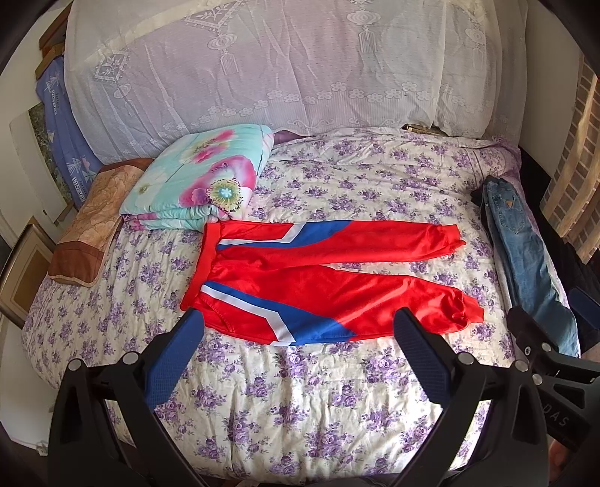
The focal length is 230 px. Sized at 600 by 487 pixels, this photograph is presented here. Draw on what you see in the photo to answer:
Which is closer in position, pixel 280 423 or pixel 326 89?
pixel 280 423

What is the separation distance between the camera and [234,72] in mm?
589

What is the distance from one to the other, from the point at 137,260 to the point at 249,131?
54.6 centimetres

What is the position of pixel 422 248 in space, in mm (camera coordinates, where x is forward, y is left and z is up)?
(493, -295, -6)

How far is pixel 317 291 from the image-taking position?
0.463m

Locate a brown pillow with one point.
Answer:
(89, 228)

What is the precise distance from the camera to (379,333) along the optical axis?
1.277 ft

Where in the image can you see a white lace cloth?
(284,63)

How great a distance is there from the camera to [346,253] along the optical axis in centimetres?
51.5

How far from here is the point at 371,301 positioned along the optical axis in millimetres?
427

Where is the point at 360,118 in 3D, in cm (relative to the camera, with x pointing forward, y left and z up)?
(68.1, -21.1, 43.3)

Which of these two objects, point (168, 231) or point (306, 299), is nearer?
point (306, 299)

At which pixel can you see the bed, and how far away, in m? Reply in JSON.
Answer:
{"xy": [300, 404], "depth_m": 0.322}

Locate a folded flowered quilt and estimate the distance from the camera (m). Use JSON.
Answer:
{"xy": [202, 175], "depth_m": 0.570}

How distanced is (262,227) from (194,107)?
56.5 centimetres

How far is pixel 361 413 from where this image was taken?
0.985ft

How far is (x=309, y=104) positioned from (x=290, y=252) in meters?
0.534

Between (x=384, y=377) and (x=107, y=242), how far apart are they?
0.846 metres

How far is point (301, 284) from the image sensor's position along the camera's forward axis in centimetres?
47.5

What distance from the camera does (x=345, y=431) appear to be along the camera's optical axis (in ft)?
0.919

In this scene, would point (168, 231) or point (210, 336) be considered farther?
point (168, 231)
